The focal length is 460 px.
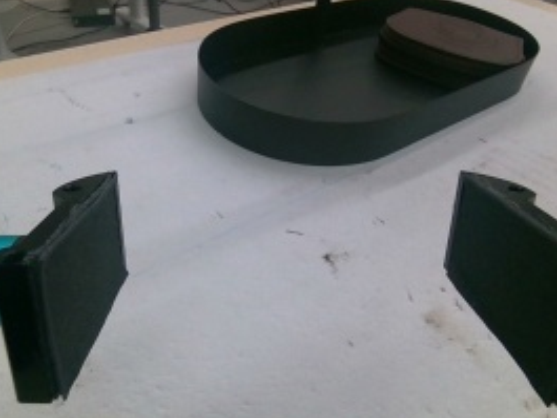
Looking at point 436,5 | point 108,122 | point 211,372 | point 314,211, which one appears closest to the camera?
point 211,372

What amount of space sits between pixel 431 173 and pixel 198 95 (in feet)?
0.50

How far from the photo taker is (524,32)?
1.279ft

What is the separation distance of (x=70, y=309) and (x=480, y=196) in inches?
3.28

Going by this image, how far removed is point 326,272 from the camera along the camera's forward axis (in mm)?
210

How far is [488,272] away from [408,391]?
9.4 centimetres

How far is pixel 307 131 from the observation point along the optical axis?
0.825 ft

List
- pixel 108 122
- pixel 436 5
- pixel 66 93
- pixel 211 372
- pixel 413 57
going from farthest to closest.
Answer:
pixel 436 5 → pixel 413 57 → pixel 66 93 → pixel 108 122 → pixel 211 372

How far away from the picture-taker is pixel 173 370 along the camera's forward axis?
0.17m

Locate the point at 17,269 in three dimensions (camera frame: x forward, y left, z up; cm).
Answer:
(6.5, 3.8, -0.9)

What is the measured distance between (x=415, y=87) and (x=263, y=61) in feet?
0.39

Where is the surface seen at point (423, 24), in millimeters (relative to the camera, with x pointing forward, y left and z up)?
(383, -120, 154)

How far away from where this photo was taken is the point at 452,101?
0.30m

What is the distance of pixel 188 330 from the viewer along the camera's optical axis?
0.585ft

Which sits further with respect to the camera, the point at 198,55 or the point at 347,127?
the point at 198,55

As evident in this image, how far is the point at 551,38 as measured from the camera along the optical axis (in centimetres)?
47.4

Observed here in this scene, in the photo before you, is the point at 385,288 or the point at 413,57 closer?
the point at 385,288

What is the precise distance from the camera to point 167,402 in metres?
0.16

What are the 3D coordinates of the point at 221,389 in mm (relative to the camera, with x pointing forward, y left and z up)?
(163, 20, -64)

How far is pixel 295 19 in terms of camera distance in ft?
1.22

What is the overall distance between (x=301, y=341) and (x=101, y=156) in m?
0.15

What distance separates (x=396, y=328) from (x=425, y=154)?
0.14 metres

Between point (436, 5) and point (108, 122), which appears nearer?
point (108, 122)
